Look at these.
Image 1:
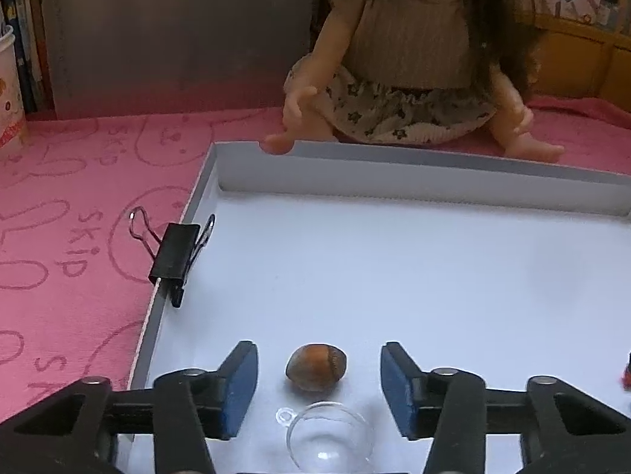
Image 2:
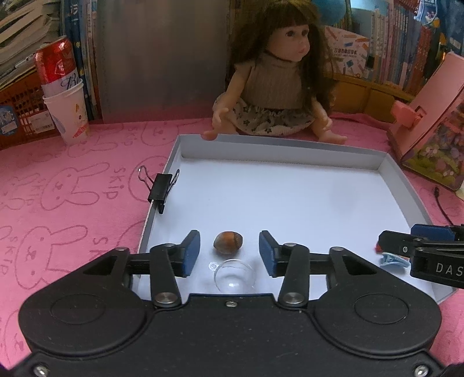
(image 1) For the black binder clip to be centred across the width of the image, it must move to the right.
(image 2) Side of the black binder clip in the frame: left.
